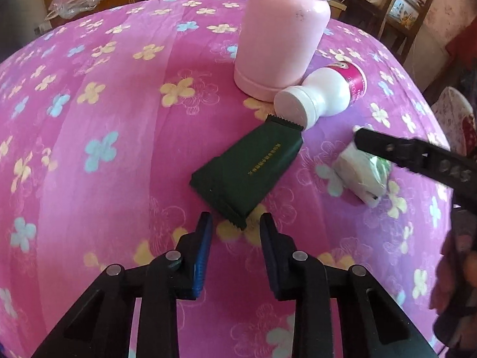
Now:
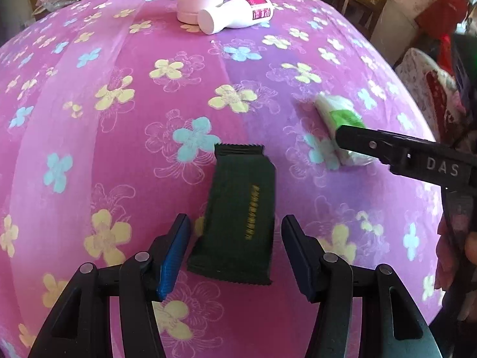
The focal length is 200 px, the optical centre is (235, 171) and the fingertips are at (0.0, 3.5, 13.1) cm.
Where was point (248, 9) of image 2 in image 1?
[344, 87]
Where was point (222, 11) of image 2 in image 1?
[315, 93]
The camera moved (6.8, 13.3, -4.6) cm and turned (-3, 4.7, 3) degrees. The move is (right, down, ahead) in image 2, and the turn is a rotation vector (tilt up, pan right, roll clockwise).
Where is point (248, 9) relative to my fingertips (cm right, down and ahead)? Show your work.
Same point in image 1: (344, 87)
Lens distortion: too large to triangulate
Estimated depth: about 20.3 cm
Right of the camera: about 1.8 cm
Down from the camera: about -21.8 cm
Offset = (right, down, depth) - fingertips = (1.8, -21.8, 20.3) - (0.0, 3.5, 13.1) = (1.8, -25.3, 7.2) cm
Between the fingers? no
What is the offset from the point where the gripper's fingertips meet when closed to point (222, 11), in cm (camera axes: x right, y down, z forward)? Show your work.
Same point in image 1: (315, 93)
Lens distortion: too large to triangulate
Estimated depth: about 19.3 cm
Right of the camera: about -1.7 cm
Down from the camera: about -20.3 cm
Offset = (right, down, depth) - fingertips = (-1.7, -20.3, 19.3) - (0.0, 3.5, 13.1) = (-1.7, -23.8, 6.2) cm
Between the fingers? no
